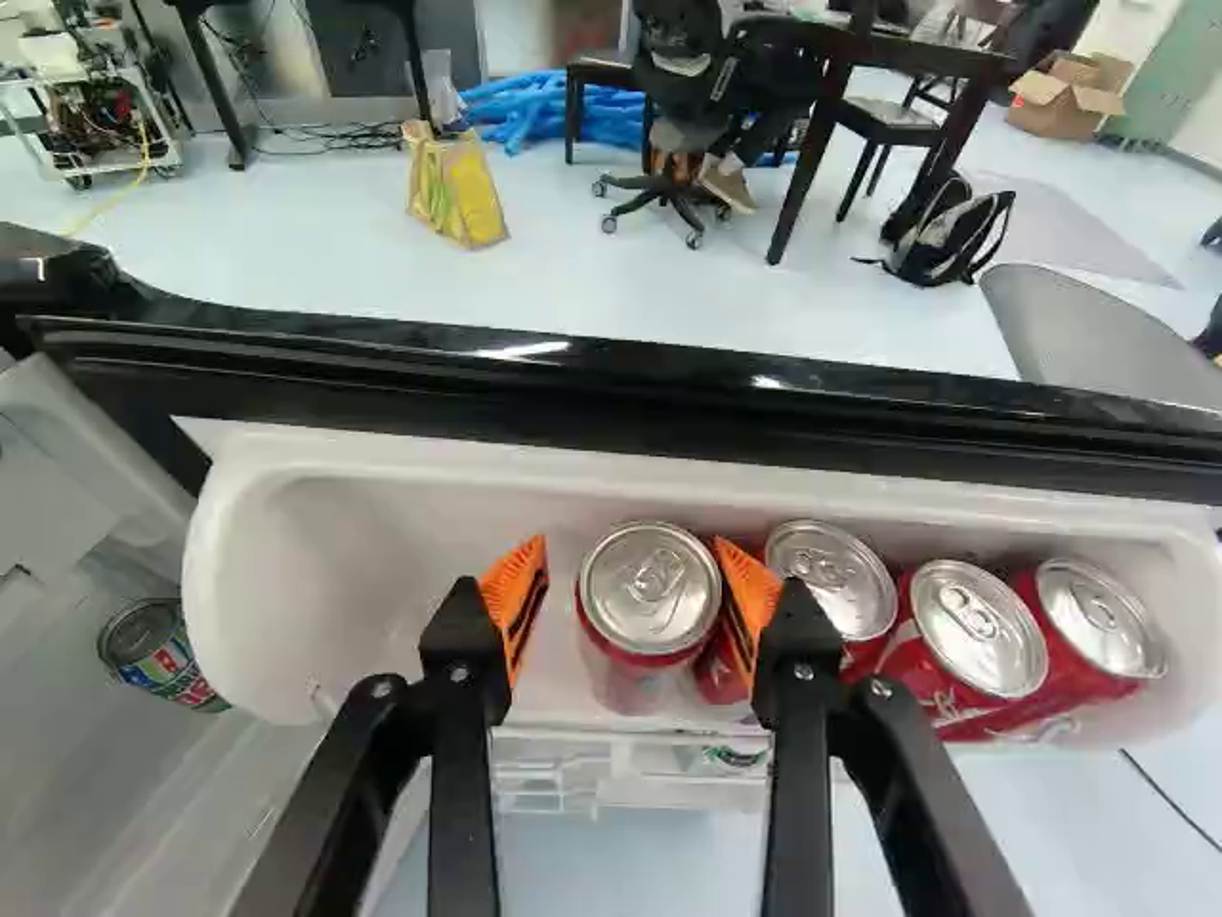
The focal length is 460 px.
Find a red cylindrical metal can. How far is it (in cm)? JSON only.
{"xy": [646, 581], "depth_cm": 17.3}
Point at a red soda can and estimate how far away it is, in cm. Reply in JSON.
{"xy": [846, 577], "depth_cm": 18.8}
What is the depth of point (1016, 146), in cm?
409.6
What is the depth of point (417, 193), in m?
1.847
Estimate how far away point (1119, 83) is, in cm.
424.2
